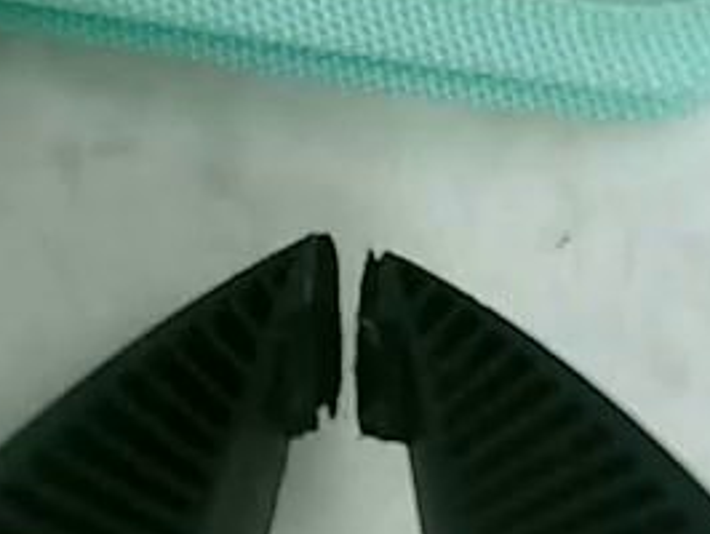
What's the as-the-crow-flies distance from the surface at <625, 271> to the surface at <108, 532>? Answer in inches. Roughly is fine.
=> I'd say 3 inches.
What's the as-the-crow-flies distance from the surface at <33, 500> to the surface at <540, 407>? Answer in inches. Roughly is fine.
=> I'd say 2 inches.
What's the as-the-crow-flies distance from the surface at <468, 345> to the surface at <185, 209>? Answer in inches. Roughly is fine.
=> I'd say 2 inches.
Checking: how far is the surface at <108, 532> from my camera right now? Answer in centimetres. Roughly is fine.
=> Roughly 10 centimetres from the viewpoint.
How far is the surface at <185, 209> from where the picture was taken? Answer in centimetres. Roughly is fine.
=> Close to 15 centimetres.
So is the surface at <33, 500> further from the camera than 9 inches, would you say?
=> no
